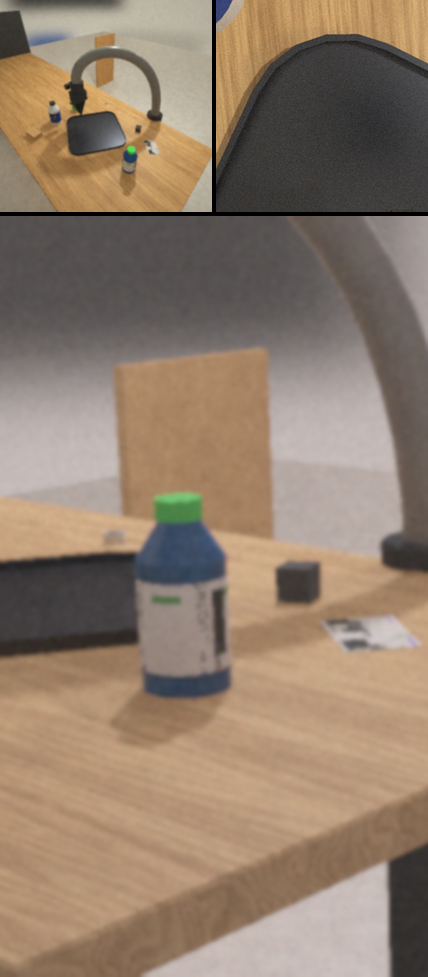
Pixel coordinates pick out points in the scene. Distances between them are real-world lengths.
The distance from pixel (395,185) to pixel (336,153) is 0.04 m.
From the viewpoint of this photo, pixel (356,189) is 0.20 m away.
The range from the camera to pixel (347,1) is 0.20 m.
